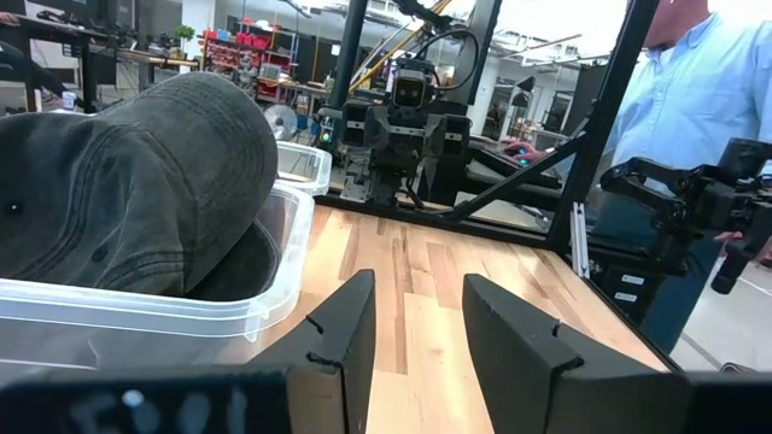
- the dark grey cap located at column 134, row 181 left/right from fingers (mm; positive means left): +154
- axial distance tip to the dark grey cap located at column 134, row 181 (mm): 116
